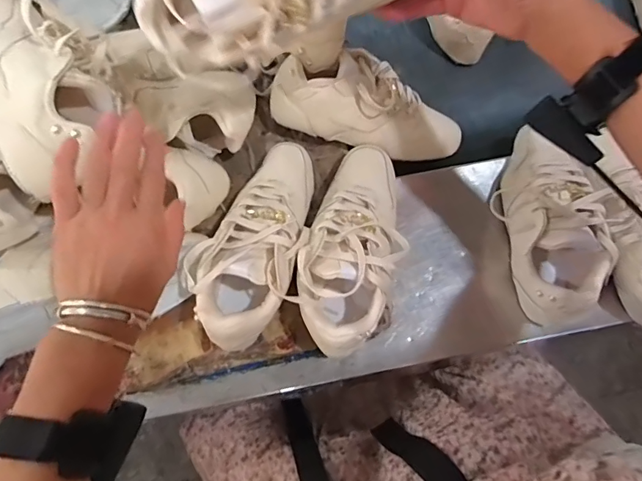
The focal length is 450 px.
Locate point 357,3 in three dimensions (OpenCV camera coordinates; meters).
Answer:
(0.029, -0.193, 0.367)

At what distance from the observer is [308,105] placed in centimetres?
55.0

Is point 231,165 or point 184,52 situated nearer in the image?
point 184,52

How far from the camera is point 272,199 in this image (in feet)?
1.686

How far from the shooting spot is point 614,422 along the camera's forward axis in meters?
1.338

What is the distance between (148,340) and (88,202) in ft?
0.865

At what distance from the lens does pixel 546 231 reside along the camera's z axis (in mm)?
489

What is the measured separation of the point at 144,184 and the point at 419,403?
43.7 cm

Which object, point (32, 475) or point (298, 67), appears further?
point (298, 67)

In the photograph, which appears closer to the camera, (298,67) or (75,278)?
(75,278)

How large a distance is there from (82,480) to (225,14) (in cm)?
34.1

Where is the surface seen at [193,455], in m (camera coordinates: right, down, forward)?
(-0.196, 0.331, 0.697)

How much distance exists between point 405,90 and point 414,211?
0.160 metres

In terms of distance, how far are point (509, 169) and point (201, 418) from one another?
1.931ft

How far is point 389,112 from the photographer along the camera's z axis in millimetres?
566

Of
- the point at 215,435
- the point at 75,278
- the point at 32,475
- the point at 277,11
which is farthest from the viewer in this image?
the point at 215,435

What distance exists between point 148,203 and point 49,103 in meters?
0.178

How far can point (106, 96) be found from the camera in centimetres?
45.1

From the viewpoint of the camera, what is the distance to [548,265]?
559 millimetres

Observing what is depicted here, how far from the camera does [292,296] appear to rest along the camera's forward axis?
0.483 meters

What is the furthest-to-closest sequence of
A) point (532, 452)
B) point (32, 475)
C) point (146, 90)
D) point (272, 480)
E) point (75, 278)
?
point (272, 480) > point (146, 90) > point (532, 452) > point (75, 278) > point (32, 475)

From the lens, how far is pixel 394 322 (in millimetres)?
544

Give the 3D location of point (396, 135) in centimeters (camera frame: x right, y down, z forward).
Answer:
(9.8, -13.7, 58.2)
